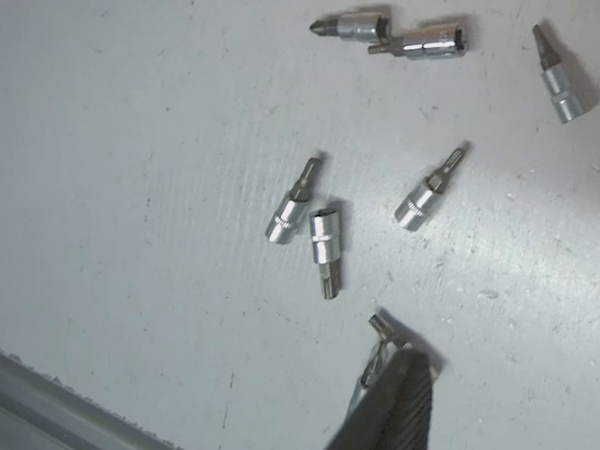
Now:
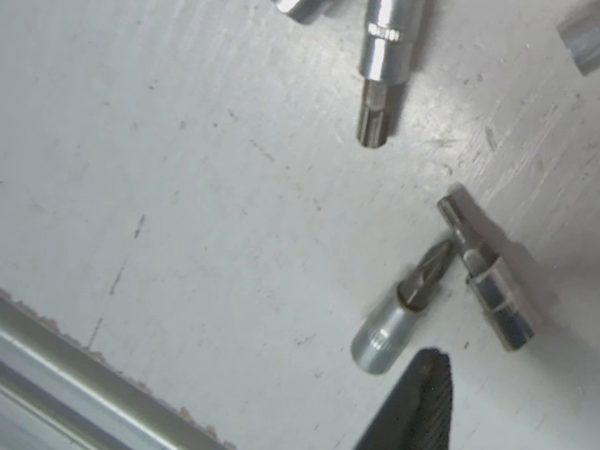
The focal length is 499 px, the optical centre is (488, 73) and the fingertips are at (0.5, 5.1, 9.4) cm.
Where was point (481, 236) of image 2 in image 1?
[394, 333]
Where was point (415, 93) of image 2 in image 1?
[348, 263]
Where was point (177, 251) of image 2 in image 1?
[252, 390]
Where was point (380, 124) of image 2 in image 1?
[330, 285]
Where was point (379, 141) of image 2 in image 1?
[333, 294]
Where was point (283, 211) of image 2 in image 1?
[300, 349]
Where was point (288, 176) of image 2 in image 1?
[298, 327]
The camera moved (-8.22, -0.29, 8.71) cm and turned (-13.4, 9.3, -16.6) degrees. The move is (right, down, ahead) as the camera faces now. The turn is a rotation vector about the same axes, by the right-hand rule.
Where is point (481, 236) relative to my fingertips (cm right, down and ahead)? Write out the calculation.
In image 1: (394, 333)
Lens distortion: small
Without the rotation = (394, 333) rotated by (13.4, -9.3, 16.6) degrees = (266, 163)
Parallax in x = 266 − 481 = -215 px
Pixels from centre = 266 − 488 = -222 px
Depth = (focal length × move right − pixels from centre × move ahead) / parallax = (499 × (-8.22) − (-222) × 8.71) / (-215) = (-4101.78 − (-1933.62)) / (-215) = -2168.16 / (-215) = 10.1 cm
Right of the camera ≈ -0.2 cm
Down from the camera ≈ 3.1 cm
Offset = (right, down, depth) − fingertips = (-0.2, 3.1, 10.1) − (0.5, 5.1, 9.4) = (-0.7, -2.0, 0.7) cm
Would the fingertips close on that exact spot? maybe
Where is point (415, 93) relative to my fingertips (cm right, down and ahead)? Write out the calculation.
In image 1: (348, 263)
Lens distortion: small
Without the rotation = (348, 263) rotated by (13.4, -9.3, 16.6) degrees = (232, 88)
Parallax in x = 232 − 415 = -183 px
Pixels from centre = 232 − 488 = -256 px
Depth = (focal length × move right − pixels from centre × move ahead) / parallax = (499 × (-8.22) − (-256) × 8.71) / (-183) = (-4101.78 − (-2229.76)) / (-183) = -1872.02 / (-183) = 10.2 cm
Right of the camera = (x − centre x) × depth / focal length = (415 − 488) × 10.2 / 499 = -1.5 cm
Down from the camera = (y − centre y) × depth / focal length = (93 − 73) × 10.2 / 499 = 0.4 cm
Offset = (right, down, depth) − fingertips = (-1.5, 0.4, 10.2) − (0.5, 5.1, 9.4) = (-2.0, -4.7, 0.8) cm
Would the fingertips close on that exact spot? no
